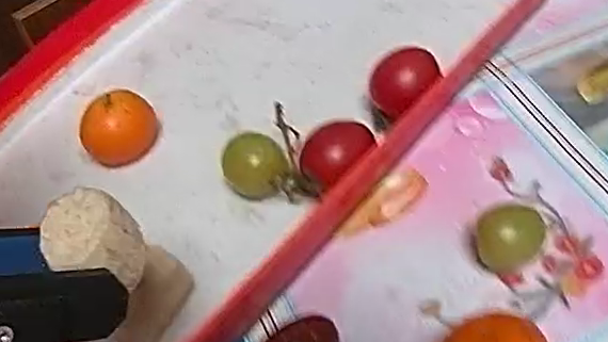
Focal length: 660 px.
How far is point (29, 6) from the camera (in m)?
0.814
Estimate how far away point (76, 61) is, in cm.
32.2
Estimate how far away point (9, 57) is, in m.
0.843
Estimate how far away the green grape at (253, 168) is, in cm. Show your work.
True size ≈ 2.5 cm
Edge pixels: (240, 195), (269, 137)
Apparent size = √((269 - 240)² + (195 - 137)²) = 65 px
Distance from the camera = focal length · true size / apparent size = 660 · 2.5 / 65 = 25.4 cm
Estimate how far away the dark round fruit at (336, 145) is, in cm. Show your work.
True size ≈ 2.9 cm
Edge pixels: (305, 175), (361, 123)
Apparent size = √((361 - 305)² + (175 - 123)²) = 76 px
Distance from the camera = focal length · true size / apparent size = 660 · 2.9 / 76 = 25.2 cm
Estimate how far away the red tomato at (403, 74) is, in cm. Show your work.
True size ≈ 3.2 cm
Edge pixels: (373, 104), (429, 51)
Apparent size = √((429 - 373)² + (104 - 51)²) = 77 px
Distance from the camera = focal length · true size / apparent size = 660 · 3.2 / 77 = 27.4 cm
